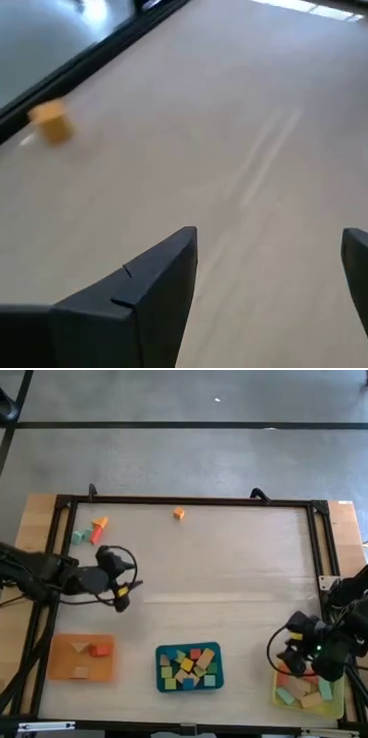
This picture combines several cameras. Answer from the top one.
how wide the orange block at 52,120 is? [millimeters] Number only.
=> 35
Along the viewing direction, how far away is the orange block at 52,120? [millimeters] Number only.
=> 354
